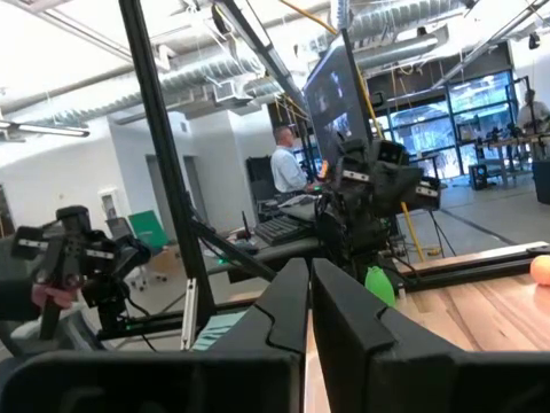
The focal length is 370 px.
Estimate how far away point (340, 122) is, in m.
1.22
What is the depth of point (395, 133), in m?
5.34
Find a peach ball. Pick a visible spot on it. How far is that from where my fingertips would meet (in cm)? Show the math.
Where the fingertips would meet: pixel (314, 272), depth: about 10.9 cm
Peach ball: pixel (548, 270), depth: about 61.5 cm
Ahead = object depth - fingertip depth = 61.5 - 10.9 = 50.6 cm
Right of the fingertips: about 43.9 cm
Down from the fingertips: about 8.3 cm
Distance = sqrt(ahead^2 + right^2 + down^2) = sqrt(50.6^2 + 43.9^2 + 8.3^2) = 67.5 cm
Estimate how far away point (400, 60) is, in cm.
498.6
